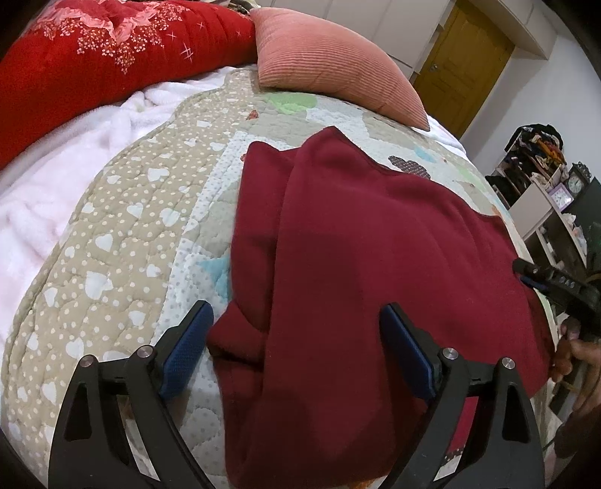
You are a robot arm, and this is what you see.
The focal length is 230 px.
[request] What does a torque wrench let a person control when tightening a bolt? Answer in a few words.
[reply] The tightening torque applied
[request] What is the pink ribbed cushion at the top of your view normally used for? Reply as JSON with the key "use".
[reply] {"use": "resting or supporting the head or body"}
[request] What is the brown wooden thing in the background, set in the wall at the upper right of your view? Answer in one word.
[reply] Door
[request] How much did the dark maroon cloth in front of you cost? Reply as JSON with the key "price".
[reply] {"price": "can't tell from the photo"}
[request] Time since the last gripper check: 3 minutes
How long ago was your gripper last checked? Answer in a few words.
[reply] 3 minutes ago
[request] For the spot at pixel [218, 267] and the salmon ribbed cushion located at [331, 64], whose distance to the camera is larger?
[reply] The salmon ribbed cushion located at [331, 64]
